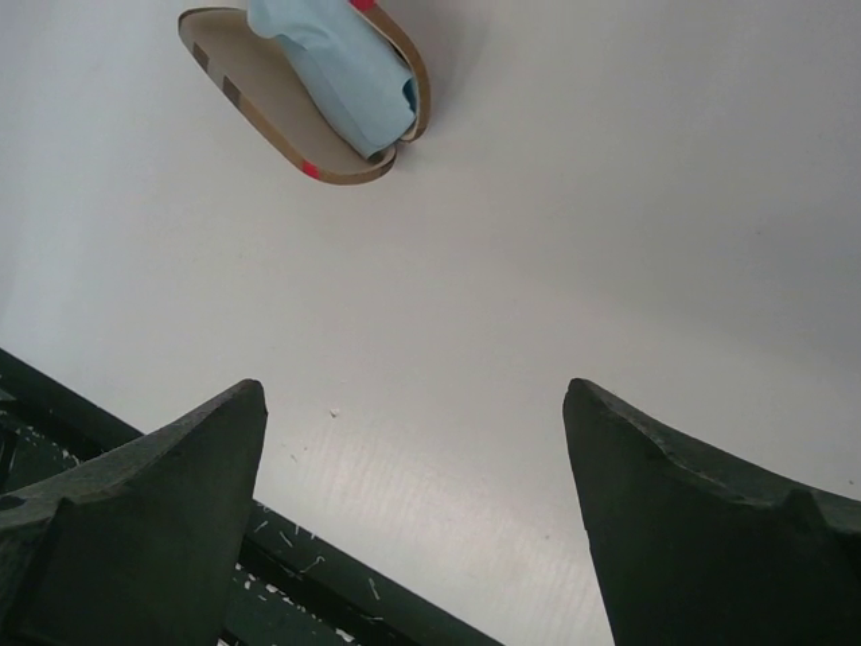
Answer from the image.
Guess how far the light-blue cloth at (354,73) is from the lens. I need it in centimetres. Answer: 31.4 cm
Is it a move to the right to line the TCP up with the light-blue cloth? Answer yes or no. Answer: no
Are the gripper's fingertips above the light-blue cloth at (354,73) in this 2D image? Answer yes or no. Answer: no
